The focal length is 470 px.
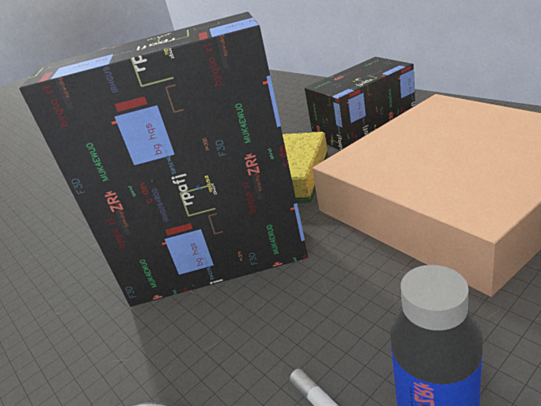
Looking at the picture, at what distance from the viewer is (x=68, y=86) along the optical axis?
1.008ft

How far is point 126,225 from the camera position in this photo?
14.56 inches

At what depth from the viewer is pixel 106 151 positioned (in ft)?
1.100

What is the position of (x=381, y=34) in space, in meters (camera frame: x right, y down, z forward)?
(0.236, -0.357, 0.984)

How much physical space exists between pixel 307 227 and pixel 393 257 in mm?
93

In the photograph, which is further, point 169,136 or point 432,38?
point 432,38

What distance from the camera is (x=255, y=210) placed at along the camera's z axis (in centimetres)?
38.4

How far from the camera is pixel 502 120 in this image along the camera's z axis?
44.9 centimetres

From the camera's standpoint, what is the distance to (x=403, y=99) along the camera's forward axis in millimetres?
582

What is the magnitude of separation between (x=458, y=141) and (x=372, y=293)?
0.559 ft

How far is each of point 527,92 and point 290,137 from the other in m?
0.519

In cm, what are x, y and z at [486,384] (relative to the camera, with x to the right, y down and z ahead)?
(13.2, 11.1, 29.1)

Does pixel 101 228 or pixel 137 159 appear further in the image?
pixel 101 228

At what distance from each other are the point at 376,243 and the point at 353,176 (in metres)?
0.063

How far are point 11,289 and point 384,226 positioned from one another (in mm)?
375

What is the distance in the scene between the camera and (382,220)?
0.401 m

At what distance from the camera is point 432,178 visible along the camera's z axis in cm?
39.3

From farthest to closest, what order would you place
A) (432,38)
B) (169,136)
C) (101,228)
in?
(432,38) > (101,228) > (169,136)

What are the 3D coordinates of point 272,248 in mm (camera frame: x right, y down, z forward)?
(2, 40, 407)

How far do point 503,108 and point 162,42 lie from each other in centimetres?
34.1

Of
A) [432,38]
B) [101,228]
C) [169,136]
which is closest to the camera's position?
[169,136]

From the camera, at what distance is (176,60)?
0.311 metres
